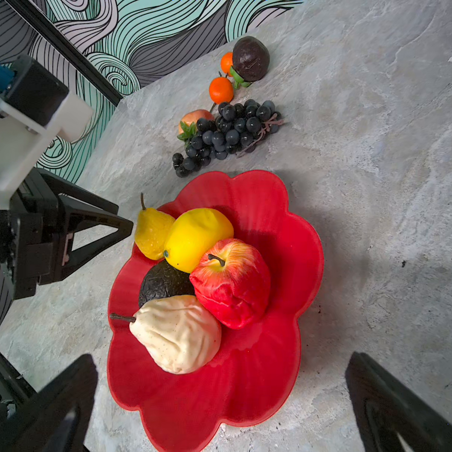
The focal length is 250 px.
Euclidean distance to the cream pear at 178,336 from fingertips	5.1 inches.
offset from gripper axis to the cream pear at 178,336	Left: 1.3 inches, then down: 3.4 inches.
